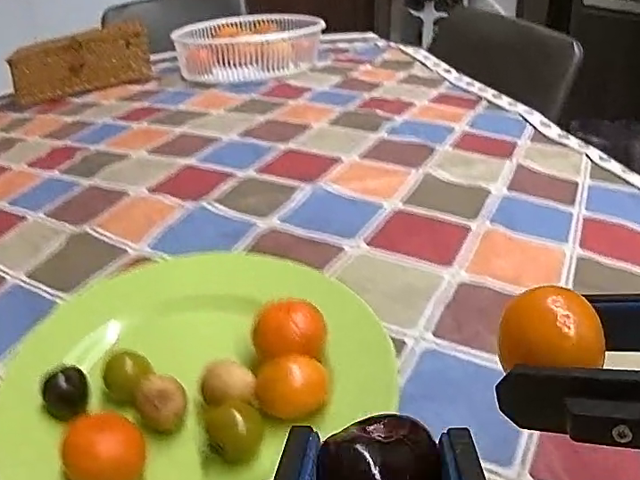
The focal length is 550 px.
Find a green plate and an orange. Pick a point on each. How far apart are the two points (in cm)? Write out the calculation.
Green plate: at (188, 311), depth: about 32.5 cm
Orange: at (551, 323), depth: about 15.1 cm
Offset across the image: about 16.6 cm
Depth offset = 32.5 - 15.1 = 17.4 cm
Distance = sqrt(offset across the image^2 + depth offset^2) = sqrt(16.6^2 + 17.4^2) = 24.0 cm
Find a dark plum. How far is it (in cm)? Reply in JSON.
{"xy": [377, 472], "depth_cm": 10.8}
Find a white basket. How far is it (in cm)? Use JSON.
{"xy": [233, 49], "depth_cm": 76.4}
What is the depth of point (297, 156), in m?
0.539
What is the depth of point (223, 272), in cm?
34.1
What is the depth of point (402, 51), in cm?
96.9
